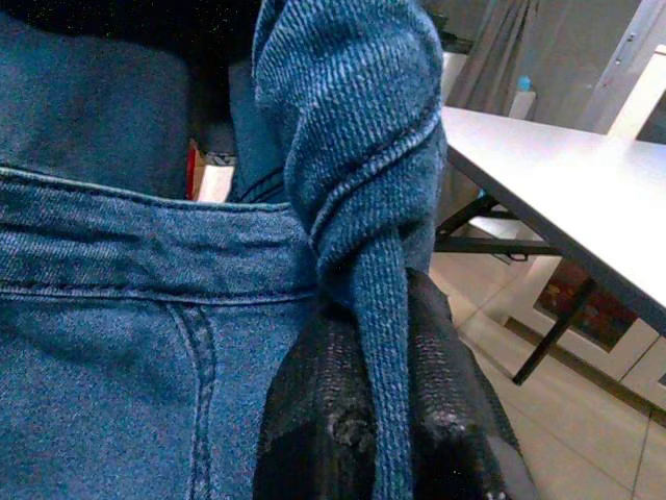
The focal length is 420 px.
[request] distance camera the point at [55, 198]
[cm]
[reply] 8.9 cm
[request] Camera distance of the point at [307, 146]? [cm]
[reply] 7.0 cm
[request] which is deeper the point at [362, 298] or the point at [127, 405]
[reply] the point at [127, 405]
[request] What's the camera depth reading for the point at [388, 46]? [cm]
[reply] 6.5 cm
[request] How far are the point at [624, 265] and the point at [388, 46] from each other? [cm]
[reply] 34.4 cm
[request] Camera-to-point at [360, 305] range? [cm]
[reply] 6.4 cm
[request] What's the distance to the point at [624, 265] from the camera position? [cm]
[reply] 32.6 cm
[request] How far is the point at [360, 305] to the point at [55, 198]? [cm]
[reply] 7.1 cm
